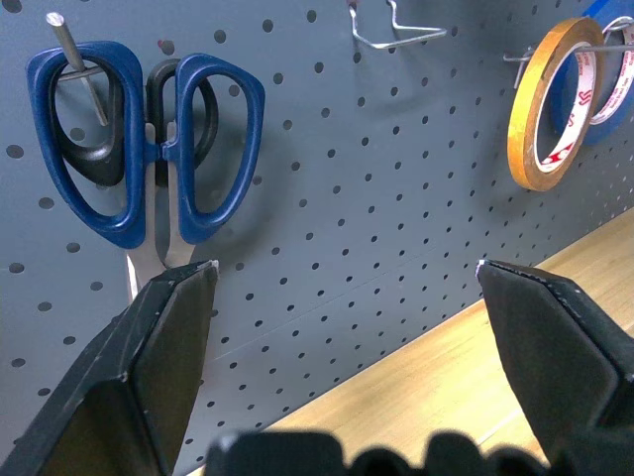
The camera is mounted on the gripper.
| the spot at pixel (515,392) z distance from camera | 8.9 cm. |
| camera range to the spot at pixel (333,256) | 26.8 cm. |
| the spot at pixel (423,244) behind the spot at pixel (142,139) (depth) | 16.7 cm. |
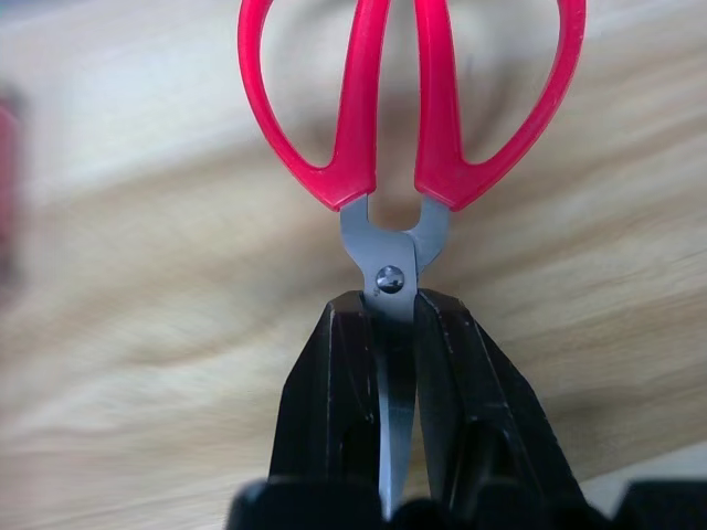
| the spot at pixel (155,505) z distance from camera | 12.3 cm. |
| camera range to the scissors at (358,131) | 10.2 cm. |
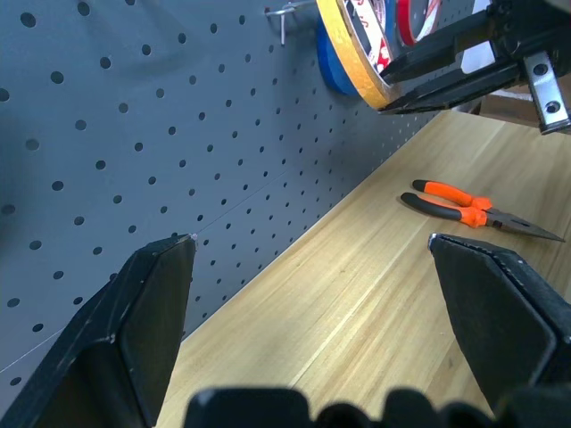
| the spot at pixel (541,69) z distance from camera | 18.1 cm. |
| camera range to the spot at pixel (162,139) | 21.9 cm. |
